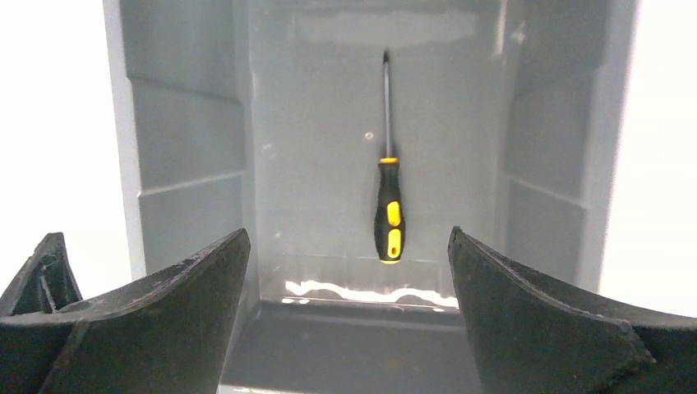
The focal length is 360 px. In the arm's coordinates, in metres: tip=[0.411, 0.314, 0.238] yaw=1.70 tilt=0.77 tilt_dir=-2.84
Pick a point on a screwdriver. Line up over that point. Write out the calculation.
Screwdriver: at (388, 215)
Going straight down, the gripper lands at: (384, 188)
Gap right in the picture ≈ 0.005 m
Gap up in the picture ≈ -0.025 m
Picture right, in the arm's axes = (cos(yaw), sin(yaw)) = (cos(1.70), sin(1.70)) = (-0.129, 0.992)
Picture up, in the arm's axes = (-sin(yaw), cos(yaw)) = (-0.992, -0.129)
Move = gap right · picture right + gap up · picture up = 0.005 · (-0.129, 0.992) + (-0.025) · (-0.992, -0.129) = (0.024, 0.008) m
Target = tip + move = (0.411, 0.314) + (0.024, 0.008) = (0.435, 0.322) m
Length of the move = √(0.024² + 0.008²) = 0.025 m
Lined up before moving (within 0.02 m)? 0.025 ≥ 0.02, so no
